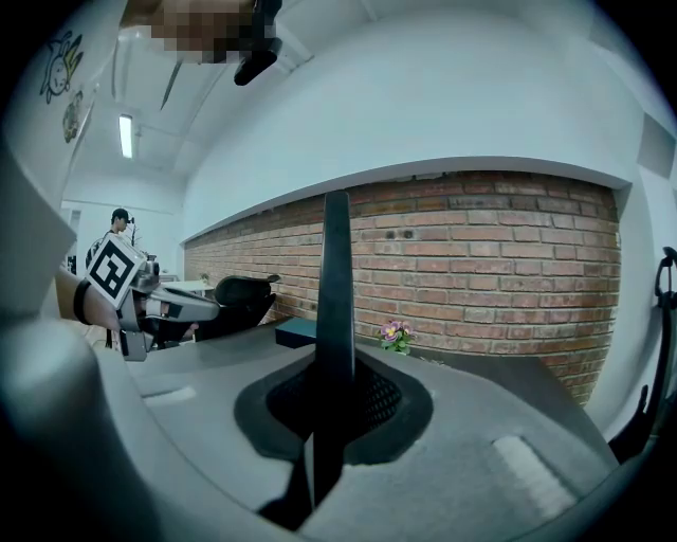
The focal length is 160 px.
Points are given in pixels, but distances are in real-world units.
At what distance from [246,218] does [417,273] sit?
127.7 centimetres

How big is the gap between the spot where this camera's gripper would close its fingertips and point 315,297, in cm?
71.4

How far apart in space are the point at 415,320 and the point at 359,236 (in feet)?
1.35

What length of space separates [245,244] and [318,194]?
31.23 inches

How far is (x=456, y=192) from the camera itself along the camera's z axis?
48.6cm

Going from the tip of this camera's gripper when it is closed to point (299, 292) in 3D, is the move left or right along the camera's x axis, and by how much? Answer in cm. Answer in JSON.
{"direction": "left", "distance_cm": 21.0}

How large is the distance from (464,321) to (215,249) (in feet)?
7.23

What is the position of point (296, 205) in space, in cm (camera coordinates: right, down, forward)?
(-24.6, -34.2, 88.0)

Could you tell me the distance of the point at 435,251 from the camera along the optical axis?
1.746 ft

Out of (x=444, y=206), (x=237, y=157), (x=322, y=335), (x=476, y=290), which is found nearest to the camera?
(x=322, y=335)

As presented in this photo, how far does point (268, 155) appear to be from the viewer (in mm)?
853

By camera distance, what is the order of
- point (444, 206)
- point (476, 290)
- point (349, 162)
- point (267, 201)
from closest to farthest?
point (476, 290)
point (444, 206)
point (349, 162)
point (267, 201)

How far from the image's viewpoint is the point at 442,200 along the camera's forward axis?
0.51 metres

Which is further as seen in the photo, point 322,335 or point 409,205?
point 409,205

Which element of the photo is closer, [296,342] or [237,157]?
[296,342]

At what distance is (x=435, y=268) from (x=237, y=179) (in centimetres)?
145.5

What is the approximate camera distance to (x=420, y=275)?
558 millimetres

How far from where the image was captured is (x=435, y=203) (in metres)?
0.53

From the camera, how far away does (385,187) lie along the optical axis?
625 mm

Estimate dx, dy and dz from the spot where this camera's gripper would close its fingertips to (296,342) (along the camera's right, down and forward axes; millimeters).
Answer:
(-146, 226, 426)

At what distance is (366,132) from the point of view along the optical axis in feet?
1.71

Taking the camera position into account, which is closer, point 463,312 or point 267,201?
point 463,312

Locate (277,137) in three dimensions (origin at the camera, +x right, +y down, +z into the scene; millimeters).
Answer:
(-389, -806, 816)

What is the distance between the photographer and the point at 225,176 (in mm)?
1218

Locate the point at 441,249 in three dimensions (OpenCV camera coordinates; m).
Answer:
(0.370, -0.056, 0.521)

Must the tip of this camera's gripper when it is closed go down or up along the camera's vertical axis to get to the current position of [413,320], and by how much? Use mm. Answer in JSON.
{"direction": "down", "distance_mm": 160}

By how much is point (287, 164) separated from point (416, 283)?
84.5 centimetres
